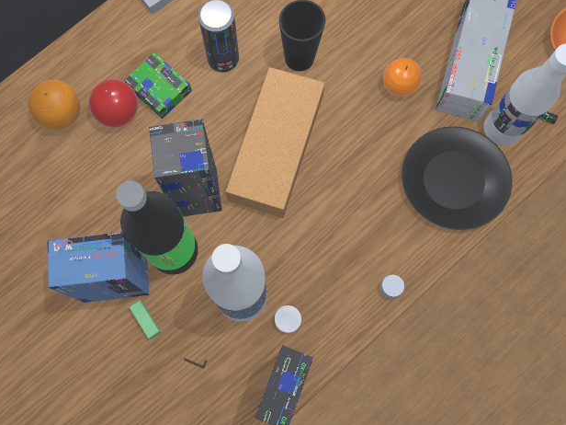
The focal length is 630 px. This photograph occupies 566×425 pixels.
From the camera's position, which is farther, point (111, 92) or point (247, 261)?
point (111, 92)

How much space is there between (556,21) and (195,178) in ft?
2.14

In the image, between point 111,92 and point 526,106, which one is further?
point 111,92

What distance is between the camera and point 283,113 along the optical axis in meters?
0.97

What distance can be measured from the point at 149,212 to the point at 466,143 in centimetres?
53.4

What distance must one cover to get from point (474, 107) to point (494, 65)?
6.7cm

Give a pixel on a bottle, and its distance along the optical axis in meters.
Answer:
[156, 228], 0.751 meters

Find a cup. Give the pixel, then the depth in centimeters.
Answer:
(301,27), 101.0 centimeters

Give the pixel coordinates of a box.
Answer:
(186, 166)

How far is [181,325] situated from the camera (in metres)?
0.94

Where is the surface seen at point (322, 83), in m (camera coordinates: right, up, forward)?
(0.060, 0.199, 0.985)

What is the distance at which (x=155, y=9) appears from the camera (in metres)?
1.07

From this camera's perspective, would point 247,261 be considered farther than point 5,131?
No

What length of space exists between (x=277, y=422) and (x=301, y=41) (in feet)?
1.75

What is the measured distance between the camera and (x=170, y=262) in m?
0.87

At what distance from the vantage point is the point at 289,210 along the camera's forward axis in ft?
3.23

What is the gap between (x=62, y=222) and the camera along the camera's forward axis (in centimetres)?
97.7

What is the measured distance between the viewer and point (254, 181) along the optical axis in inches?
37.13

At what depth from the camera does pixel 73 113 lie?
978mm

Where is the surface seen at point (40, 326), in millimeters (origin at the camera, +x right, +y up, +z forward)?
(-364, -171, 935)
